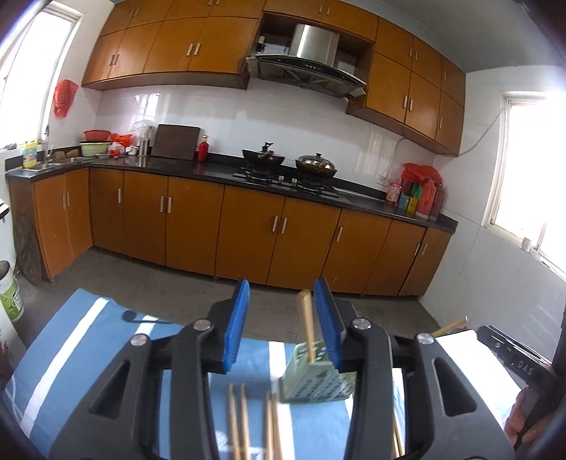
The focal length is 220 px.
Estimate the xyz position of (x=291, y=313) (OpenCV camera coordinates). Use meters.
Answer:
(0.059, 0.555, 1.395)

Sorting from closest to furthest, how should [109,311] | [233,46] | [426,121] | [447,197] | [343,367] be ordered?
[343,367]
[109,311]
[233,46]
[426,121]
[447,197]

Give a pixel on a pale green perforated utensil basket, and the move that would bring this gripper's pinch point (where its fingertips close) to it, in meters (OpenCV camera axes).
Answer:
(316, 379), offset (0.045, 0.163, 0.108)

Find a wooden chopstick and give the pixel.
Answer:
[307,323]

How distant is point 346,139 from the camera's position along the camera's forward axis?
5.747 feet

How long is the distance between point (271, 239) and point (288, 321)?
21.52 inches

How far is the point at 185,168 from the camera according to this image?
132.4 centimetres

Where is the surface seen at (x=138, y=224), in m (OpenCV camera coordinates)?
(-1.024, -0.049, 1.297)

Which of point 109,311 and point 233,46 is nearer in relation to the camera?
point 109,311

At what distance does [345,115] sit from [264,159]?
3.028 ft

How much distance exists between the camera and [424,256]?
1.57 m

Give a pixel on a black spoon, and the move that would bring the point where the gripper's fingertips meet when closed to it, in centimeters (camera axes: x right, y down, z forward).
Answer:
[130,315], offset (-31.2, 13.9, 21.1)

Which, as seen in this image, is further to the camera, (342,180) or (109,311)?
(342,180)

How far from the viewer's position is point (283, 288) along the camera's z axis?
1.65 m

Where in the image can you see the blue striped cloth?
[88, 350]

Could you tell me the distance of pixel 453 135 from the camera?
4.622ft

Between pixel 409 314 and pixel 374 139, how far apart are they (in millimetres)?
1617

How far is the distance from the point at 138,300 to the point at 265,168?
1.23 metres

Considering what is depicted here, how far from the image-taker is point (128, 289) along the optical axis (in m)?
1.15

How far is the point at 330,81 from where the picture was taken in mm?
1289

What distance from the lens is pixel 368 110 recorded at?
1.39m
